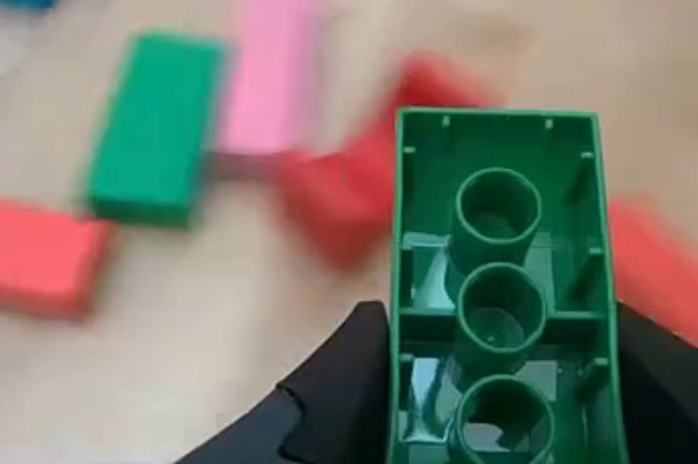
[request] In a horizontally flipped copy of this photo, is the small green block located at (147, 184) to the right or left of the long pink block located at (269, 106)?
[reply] Right.
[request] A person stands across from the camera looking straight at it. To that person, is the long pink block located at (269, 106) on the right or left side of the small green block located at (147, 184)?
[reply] Left.
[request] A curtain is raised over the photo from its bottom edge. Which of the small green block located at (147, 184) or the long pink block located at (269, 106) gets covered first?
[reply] The small green block.
